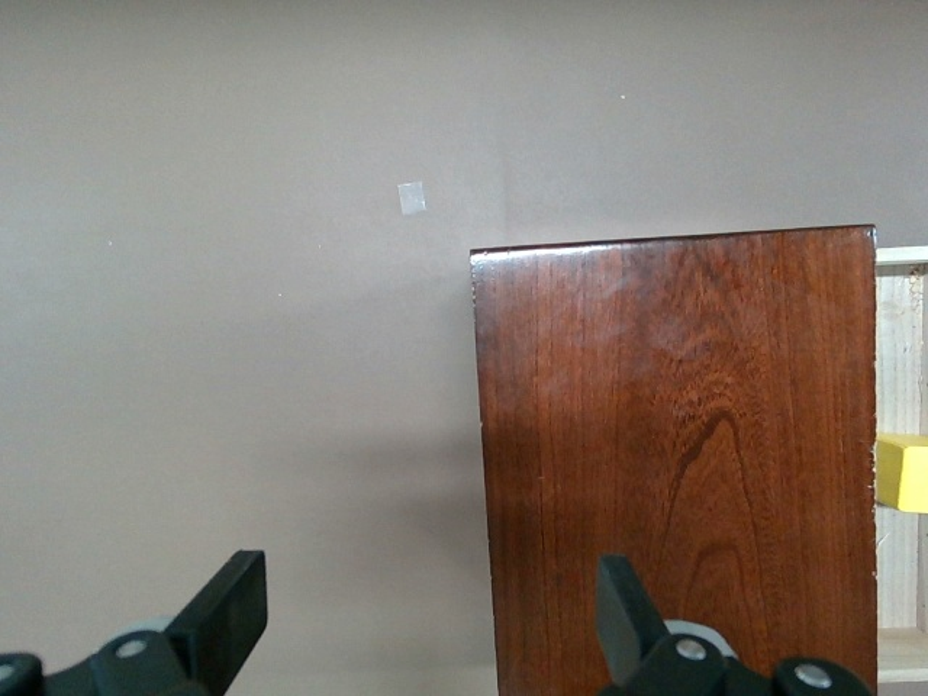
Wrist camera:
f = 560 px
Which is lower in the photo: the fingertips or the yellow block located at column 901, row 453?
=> In the photo, the fingertips appear lower than the yellow block located at column 901, row 453.
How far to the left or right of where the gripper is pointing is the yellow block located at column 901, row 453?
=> Estimate: 0.321 m right.
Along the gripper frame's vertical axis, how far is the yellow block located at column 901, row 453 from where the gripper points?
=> It's 0.029 m down in the gripper's frame.
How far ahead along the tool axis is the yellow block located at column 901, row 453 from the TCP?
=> Close to 0.235 m.
